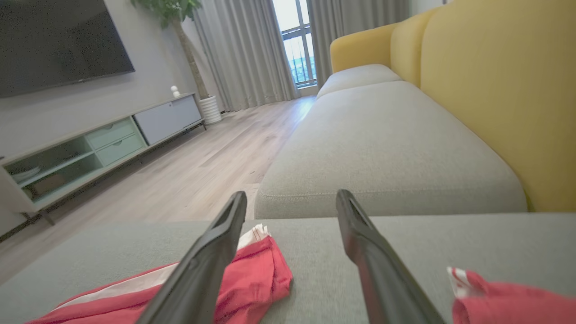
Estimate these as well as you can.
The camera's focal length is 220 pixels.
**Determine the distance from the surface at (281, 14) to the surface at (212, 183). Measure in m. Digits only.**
3.04

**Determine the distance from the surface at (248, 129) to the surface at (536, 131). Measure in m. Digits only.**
2.37

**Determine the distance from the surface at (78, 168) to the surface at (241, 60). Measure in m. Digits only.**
2.68

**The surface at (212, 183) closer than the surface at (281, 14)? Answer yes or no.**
yes

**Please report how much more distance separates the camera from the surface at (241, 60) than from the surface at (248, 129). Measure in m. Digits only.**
0.98

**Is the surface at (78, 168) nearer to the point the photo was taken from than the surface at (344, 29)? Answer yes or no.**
yes

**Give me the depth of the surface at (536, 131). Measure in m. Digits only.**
0.38

